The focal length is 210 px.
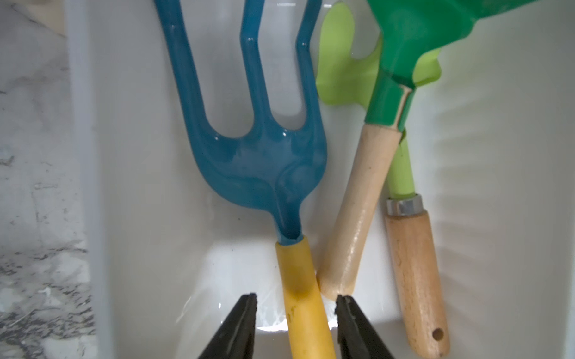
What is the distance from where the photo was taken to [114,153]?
0.400ft

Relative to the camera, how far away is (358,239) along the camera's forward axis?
10.2 cm

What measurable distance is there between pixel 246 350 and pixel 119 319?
95mm

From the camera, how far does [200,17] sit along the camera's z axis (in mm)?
121

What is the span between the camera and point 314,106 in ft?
0.396

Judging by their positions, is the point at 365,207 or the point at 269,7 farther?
the point at 269,7

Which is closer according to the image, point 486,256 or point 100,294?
point 486,256

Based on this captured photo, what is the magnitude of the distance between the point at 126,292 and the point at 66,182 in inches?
2.60

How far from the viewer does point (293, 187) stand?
0.389 ft

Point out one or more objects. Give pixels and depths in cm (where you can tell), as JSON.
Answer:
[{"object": "lime rake", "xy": [413, 270], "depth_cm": 11.1}, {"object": "dark blue hand rake", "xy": [252, 157]}, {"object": "green rake", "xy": [359, 206], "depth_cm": 9.9}]

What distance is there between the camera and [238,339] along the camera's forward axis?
0.072m

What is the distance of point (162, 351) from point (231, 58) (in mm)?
168

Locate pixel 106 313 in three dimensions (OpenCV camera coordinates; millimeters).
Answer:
(-105, 73, 126)

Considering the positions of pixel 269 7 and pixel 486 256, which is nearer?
pixel 486 256

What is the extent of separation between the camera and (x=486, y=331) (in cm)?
9.8

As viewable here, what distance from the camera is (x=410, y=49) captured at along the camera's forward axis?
0.271 ft

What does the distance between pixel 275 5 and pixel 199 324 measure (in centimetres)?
18.1

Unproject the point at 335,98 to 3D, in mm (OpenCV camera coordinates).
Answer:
(27, -42, 119)
